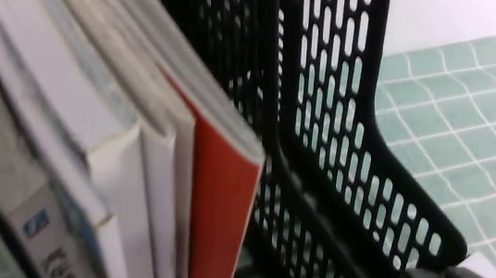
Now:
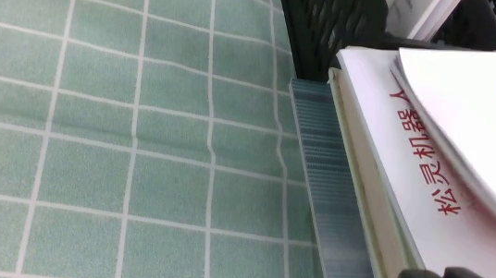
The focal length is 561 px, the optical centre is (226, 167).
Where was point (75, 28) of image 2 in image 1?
out of view
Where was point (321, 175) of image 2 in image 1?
out of view
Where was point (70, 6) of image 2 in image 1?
out of view
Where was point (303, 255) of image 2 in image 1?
out of view
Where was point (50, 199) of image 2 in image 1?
out of view
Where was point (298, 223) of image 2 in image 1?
out of view
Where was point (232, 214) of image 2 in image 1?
out of view
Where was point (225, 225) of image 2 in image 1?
out of view
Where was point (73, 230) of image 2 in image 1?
out of view
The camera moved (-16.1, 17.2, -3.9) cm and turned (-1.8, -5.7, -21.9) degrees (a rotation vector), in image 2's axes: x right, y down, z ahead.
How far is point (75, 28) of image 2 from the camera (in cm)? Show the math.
In image 1: out of view, so can't triangulate
Depth ≈ 36.9 cm
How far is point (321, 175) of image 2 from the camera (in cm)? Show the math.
In image 1: out of view, so can't triangulate
Depth ≈ 30.0 cm
